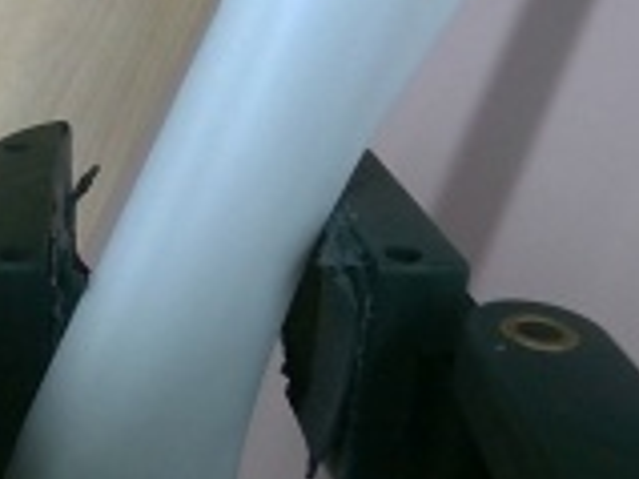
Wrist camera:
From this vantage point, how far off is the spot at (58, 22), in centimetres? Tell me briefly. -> The spot at (58, 22) sits about 33.4 centimeters away.
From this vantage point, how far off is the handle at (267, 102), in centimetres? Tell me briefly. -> The handle at (267, 102) sits about 8.4 centimeters away.
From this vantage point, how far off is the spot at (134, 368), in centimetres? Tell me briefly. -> The spot at (134, 368) sits about 8.4 centimeters away.
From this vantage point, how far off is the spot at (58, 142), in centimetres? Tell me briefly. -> The spot at (58, 142) sits about 11.3 centimeters away.
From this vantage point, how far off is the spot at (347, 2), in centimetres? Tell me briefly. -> The spot at (347, 2) sits about 8.5 centimeters away.
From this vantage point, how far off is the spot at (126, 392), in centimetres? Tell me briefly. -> The spot at (126, 392) sits about 8.4 centimeters away.
